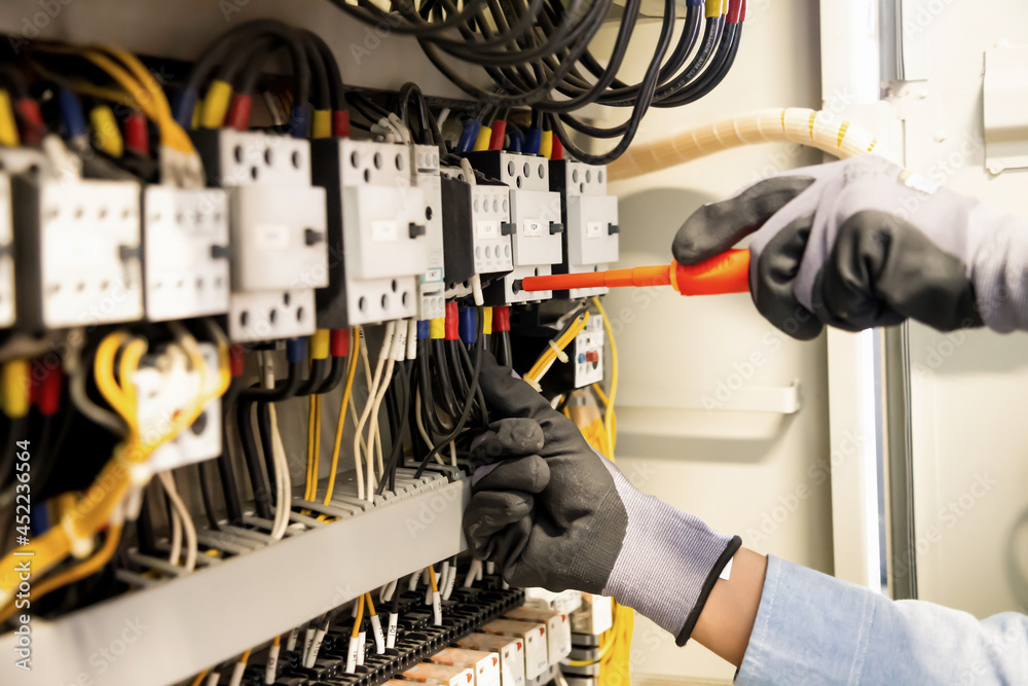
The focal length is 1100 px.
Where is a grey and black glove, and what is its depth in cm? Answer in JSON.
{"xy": [581, 515], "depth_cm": 73.3}
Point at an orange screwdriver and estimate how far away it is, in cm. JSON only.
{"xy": [658, 275], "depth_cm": 64.5}
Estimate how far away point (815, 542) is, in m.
0.974
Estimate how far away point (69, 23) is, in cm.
51.9
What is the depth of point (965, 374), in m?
0.920
